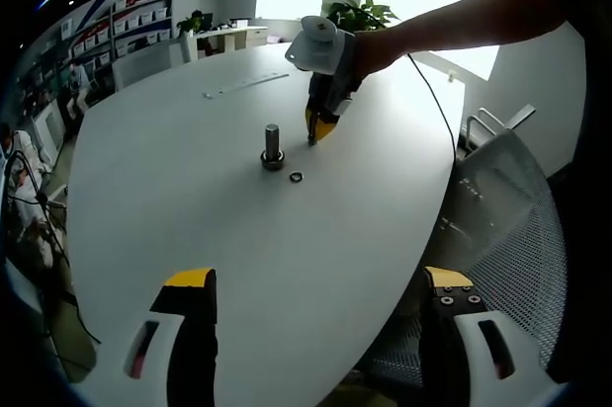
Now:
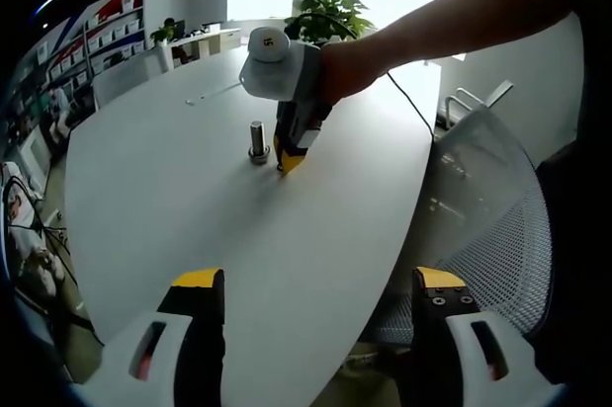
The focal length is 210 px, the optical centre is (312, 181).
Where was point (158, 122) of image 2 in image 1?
[174, 112]
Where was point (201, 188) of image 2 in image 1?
[208, 184]
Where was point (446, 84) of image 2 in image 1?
[468, 103]
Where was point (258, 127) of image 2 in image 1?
[274, 131]
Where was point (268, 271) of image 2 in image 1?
[266, 279]
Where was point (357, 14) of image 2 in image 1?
[386, 22]
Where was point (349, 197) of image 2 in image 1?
[361, 211]
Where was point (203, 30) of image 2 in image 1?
[230, 24]
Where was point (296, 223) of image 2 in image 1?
[302, 233]
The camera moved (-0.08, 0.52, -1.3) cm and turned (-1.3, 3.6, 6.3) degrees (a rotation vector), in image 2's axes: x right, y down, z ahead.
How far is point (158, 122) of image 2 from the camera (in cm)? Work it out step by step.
Match in image 1: (174, 112)
Lens distortion: too large to triangulate
Estimated depth ≈ 41.1 cm
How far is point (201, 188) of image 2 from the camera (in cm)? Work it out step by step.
Match in image 1: (208, 184)
Lens distortion: too large to triangulate
Estimated depth ≈ 28.0 cm
